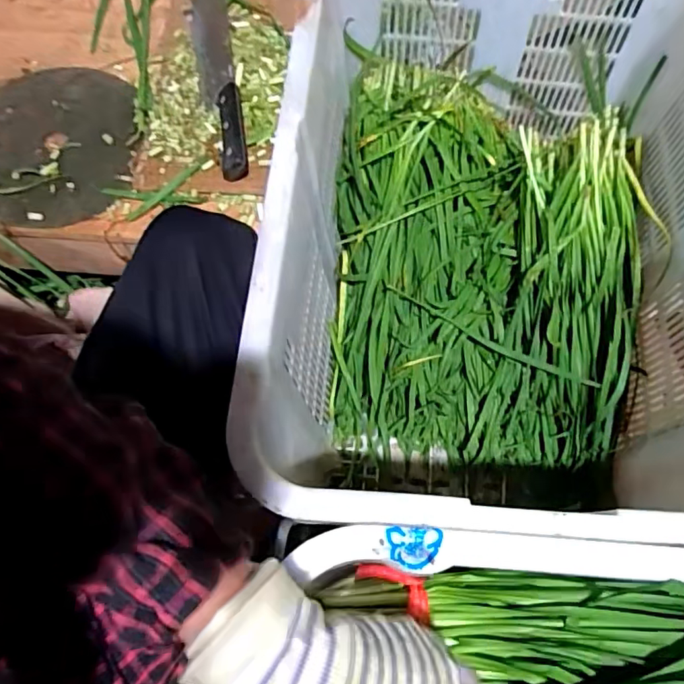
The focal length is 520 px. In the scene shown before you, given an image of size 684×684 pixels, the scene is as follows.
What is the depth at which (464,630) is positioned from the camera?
0.352m

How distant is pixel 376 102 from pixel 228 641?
660mm

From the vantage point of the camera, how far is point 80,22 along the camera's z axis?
2.252 feet

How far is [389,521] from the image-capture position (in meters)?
0.354

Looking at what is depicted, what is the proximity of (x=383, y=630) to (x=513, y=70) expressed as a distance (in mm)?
730

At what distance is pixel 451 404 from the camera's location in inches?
26.77

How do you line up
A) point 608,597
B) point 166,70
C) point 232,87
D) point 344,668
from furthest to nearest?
point 166,70 > point 232,87 > point 608,597 > point 344,668

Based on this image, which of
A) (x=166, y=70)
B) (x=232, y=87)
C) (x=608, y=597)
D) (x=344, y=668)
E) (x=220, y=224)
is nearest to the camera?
(x=344, y=668)

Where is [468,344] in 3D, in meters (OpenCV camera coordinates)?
(0.167, 0.006, 0.666)

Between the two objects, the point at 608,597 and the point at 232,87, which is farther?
the point at 232,87

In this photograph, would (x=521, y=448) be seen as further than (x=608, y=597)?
Yes

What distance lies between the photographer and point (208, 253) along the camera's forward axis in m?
0.427

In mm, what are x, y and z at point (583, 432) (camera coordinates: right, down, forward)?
(313, 117, 634)

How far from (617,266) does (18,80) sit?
2.366 ft

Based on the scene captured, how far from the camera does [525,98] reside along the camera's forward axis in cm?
75.6

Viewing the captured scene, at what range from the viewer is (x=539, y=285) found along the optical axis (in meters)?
0.638

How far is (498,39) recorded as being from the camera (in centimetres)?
69.6

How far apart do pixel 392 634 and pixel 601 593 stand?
0.182 m

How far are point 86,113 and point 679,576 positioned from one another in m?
0.715

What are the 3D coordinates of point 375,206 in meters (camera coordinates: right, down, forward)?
(0.047, -0.170, 0.683)

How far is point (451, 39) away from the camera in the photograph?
0.704 metres

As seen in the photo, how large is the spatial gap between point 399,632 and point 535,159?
2.002ft
